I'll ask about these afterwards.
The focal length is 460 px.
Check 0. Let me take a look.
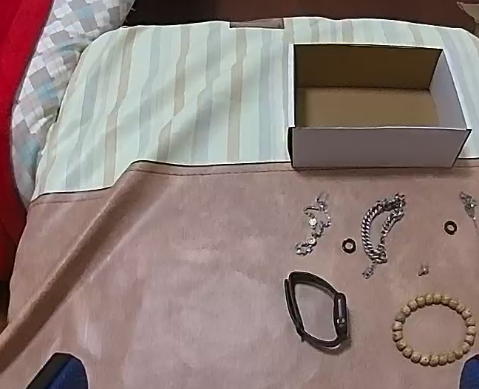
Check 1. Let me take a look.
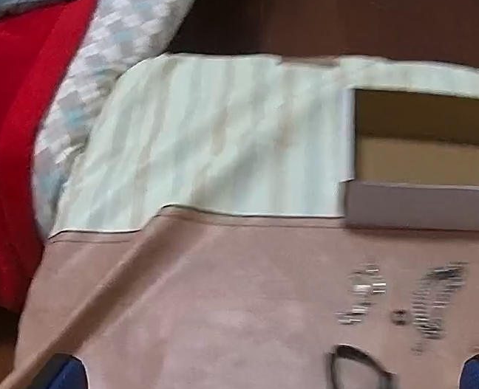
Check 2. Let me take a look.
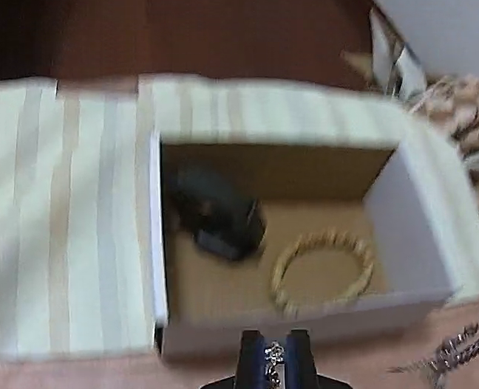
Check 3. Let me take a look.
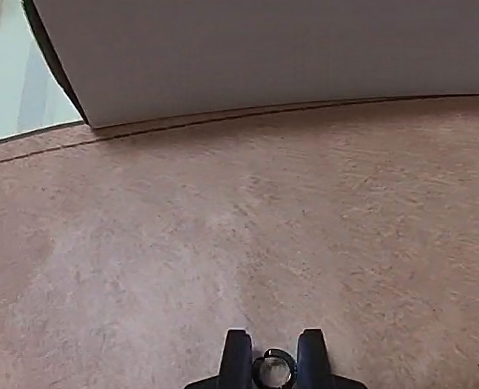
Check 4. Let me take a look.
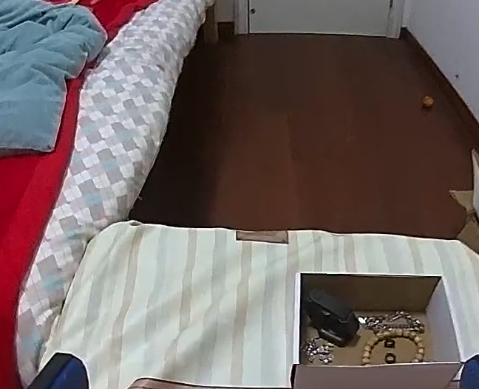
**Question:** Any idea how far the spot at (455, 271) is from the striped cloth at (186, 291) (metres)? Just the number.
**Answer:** 0.365

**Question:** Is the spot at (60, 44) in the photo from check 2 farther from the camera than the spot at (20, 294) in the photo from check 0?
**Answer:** yep

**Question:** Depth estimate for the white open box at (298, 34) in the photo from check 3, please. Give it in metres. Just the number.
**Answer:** 0.140

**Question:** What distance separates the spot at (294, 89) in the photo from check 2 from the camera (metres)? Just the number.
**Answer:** 0.431

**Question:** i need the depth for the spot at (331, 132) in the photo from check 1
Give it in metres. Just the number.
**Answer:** 0.485

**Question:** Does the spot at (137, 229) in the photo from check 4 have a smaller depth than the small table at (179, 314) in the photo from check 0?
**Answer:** nope

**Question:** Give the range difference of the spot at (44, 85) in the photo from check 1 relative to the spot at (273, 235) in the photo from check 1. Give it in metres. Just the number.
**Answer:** 0.107

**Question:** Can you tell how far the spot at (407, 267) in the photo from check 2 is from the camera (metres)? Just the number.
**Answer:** 0.302

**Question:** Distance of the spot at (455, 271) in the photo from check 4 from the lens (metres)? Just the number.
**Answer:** 0.567

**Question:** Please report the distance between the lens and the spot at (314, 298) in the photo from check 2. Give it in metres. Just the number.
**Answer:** 0.306

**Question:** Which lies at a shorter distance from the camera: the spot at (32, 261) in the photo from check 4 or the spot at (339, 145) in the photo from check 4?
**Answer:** spot at (32, 261) in the photo from check 4

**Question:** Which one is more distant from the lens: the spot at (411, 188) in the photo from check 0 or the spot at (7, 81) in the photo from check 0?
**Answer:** spot at (7, 81) in the photo from check 0

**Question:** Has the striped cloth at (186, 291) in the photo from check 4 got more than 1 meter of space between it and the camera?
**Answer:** nope

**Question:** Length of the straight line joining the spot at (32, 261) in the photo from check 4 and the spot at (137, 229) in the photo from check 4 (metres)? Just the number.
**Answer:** 0.161

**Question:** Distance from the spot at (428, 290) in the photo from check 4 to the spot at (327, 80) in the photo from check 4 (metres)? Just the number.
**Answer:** 1.618

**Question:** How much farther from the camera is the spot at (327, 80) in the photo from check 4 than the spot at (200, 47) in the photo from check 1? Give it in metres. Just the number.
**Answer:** 0.653

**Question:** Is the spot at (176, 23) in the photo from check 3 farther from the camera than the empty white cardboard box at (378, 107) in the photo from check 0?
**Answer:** nope

